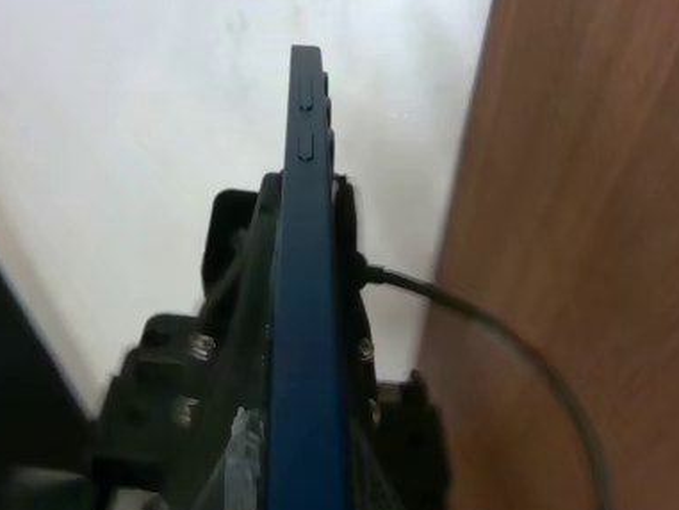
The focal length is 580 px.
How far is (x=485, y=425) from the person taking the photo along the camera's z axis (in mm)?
656

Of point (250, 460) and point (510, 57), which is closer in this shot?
point (250, 460)

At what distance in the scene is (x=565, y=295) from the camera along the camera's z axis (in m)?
0.464

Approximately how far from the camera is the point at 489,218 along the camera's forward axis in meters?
0.522

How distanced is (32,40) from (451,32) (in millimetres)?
291

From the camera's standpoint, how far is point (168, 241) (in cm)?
45.2

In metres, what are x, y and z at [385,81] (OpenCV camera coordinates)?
(0.035, -0.133, 0.439)

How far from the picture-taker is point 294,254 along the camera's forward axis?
0.304 feet

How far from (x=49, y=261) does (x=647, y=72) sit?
41.2 centimetres

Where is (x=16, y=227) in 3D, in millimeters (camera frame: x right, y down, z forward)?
(-218, -18, 379)

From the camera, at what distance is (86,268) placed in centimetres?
43.3

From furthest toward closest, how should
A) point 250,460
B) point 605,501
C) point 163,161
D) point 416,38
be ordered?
point 605,501, point 416,38, point 163,161, point 250,460

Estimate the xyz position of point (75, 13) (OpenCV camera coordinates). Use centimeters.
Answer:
(-14.2, -13.0, 29.9)

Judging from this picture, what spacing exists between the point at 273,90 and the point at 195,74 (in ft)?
0.195

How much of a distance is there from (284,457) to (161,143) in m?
0.351

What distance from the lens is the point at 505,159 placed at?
1.554 ft

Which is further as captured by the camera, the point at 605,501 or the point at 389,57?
the point at 605,501

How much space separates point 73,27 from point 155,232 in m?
0.173

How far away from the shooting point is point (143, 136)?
37.3cm

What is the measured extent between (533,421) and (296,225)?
0.533 metres

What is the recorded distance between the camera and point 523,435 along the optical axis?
1.945ft

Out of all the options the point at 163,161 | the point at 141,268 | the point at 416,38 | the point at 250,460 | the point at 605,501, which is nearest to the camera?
the point at 250,460

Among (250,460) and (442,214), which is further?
(442,214)
